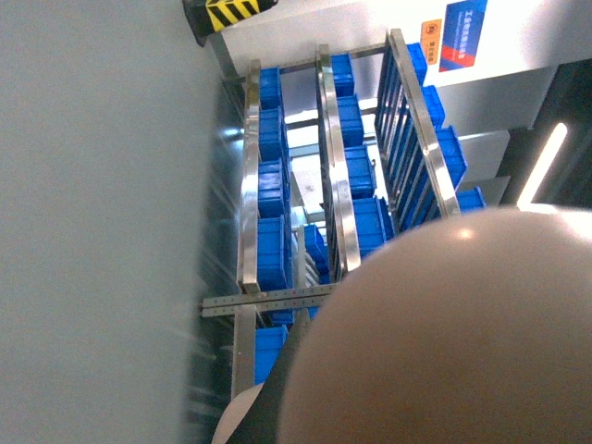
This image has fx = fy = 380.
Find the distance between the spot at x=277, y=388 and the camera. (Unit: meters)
Depth: 0.088 meters.
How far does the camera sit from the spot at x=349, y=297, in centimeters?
The spot at x=349, y=297 sits about 7.3 centimeters away.
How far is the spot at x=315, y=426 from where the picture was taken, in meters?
The camera is 0.065 meters from the spot at x=315, y=426.
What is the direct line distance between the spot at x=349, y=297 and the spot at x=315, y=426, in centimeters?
Approximately 2.4 centimeters.
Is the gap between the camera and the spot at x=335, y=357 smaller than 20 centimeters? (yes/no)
Yes
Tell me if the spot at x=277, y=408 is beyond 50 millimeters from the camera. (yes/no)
Yes
